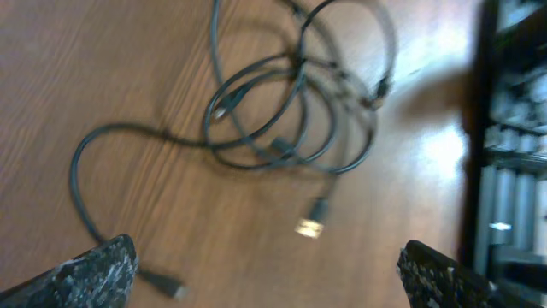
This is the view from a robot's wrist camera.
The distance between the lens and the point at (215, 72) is 0.33 metres.
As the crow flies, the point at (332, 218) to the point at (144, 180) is 0.21 metres.
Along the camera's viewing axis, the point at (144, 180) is 0.30 metres out.
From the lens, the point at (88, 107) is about 0.32 metres away.
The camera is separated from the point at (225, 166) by 0.31 metres.
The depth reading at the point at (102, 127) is 0.31 metres.
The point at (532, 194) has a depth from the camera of 0.29 metres.
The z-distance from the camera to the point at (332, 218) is 0.30 metres.
